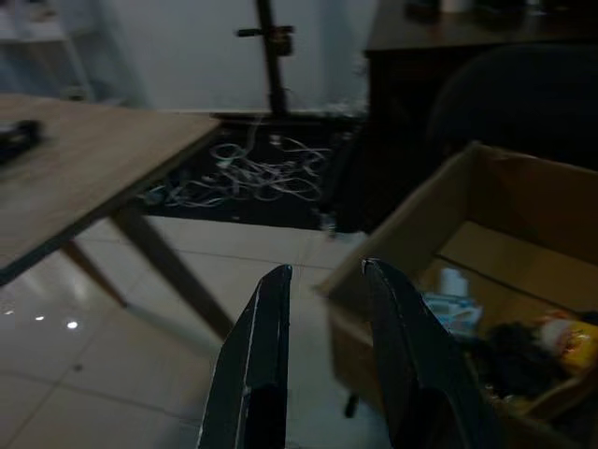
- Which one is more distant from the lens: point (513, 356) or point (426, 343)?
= point (513, 356)
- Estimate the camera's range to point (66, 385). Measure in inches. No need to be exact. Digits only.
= 40
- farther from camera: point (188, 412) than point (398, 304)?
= Yep
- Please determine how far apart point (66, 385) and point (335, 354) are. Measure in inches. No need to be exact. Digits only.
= 35
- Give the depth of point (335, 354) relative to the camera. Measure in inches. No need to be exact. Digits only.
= 19
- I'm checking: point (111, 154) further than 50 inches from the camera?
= Nope
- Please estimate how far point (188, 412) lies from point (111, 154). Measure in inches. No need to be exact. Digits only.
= 27
